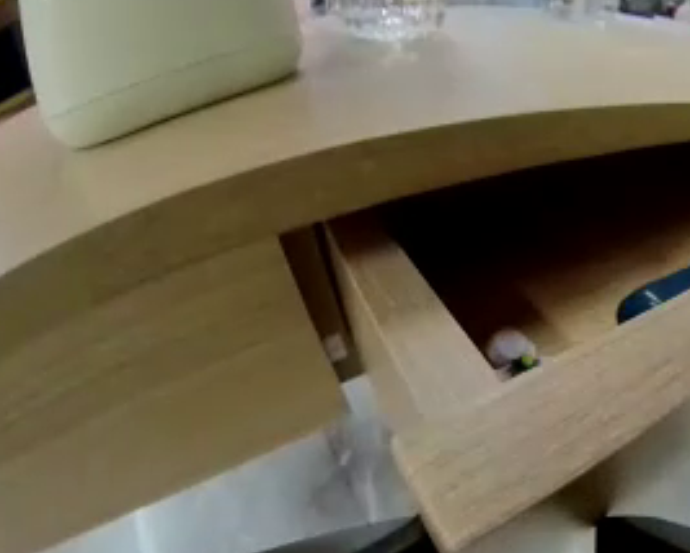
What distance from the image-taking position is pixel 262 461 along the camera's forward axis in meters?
0.543

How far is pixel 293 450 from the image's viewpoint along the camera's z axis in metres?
0.541

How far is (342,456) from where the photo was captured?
0.515 m

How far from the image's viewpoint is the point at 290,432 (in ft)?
0.589

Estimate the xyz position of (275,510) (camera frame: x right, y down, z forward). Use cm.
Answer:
(-10.8, 29.4, 48.1)

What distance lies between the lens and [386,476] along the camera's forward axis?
0.472 m

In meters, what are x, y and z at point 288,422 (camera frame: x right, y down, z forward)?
(-0.027, 0.063, 0.174)

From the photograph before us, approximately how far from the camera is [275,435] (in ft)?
0.583

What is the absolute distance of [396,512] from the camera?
430 millimetres

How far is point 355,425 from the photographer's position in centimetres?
54.6

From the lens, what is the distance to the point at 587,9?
0.978ft
